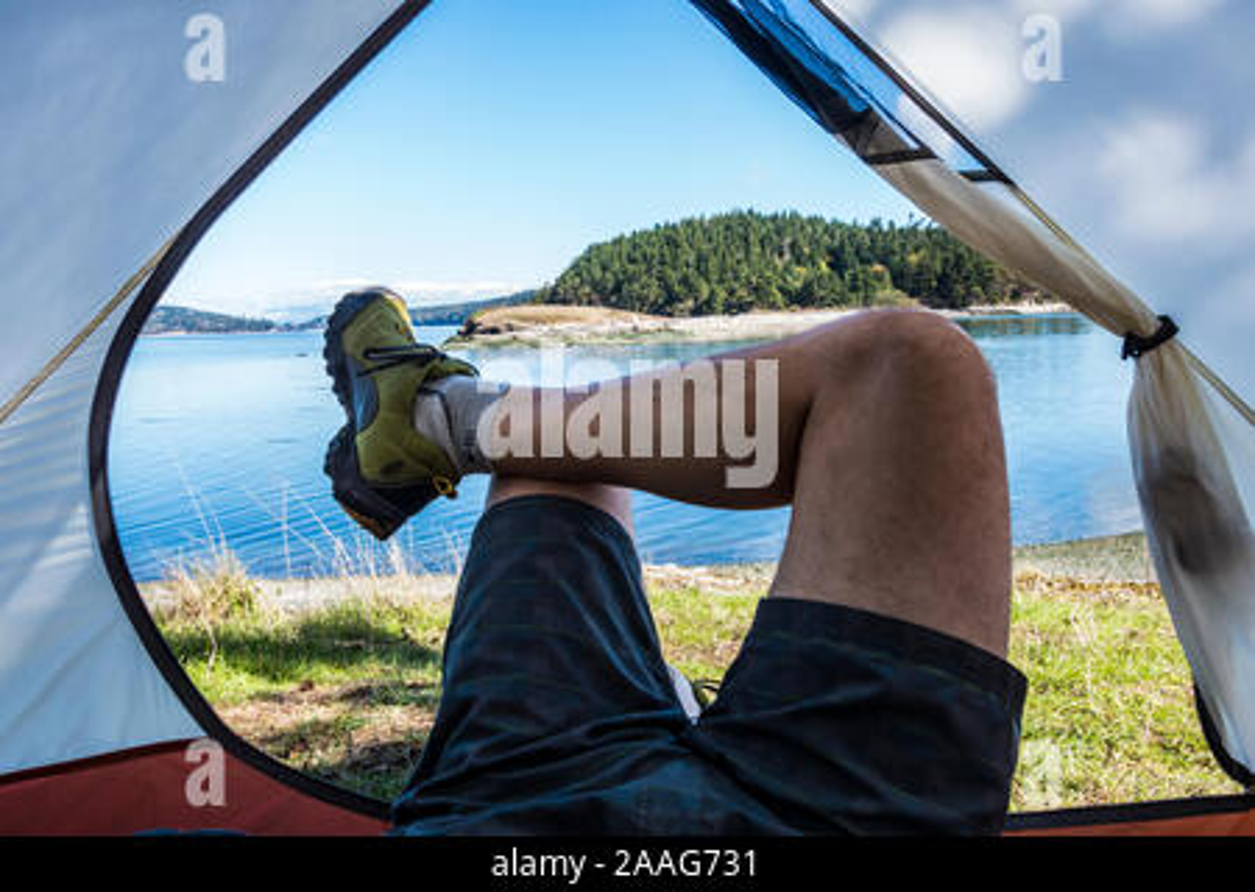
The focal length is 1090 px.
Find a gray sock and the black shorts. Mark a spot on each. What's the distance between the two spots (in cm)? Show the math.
Gray sock: at (455, 419), depth ≈ 110.6 cm
Black shorts: at (634, 737), depth ≈ 95.4 cm
Difference in the image plane ≈ 33.4 cm
Depth difference = 110.6 − 95.4 = 15.2 cm
Total distance = √(difference in the image plane² + depth difference²) = √(33.4² + 15.2²) = 36.7 cm
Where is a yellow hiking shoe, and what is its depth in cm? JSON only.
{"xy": [383, 413], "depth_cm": 114.5}
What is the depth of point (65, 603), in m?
1.621
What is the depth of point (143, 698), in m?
1.682
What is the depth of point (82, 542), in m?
1.649
